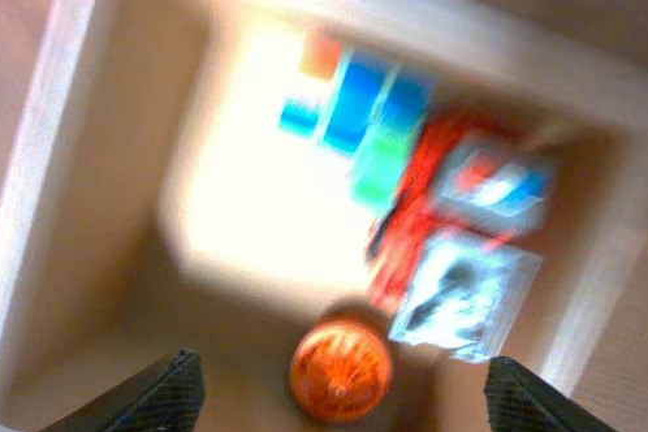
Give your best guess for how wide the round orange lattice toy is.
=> Something like 49mm.
